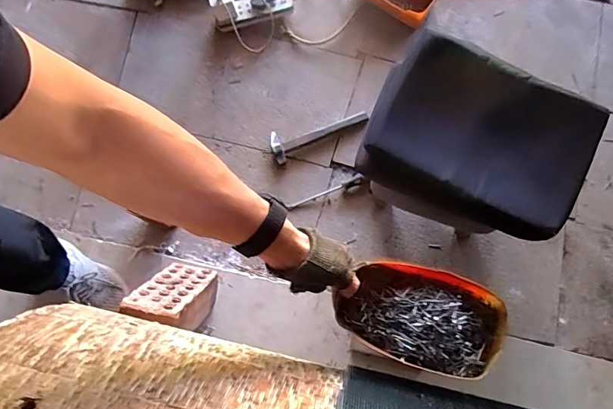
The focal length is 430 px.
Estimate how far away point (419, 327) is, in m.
0.552
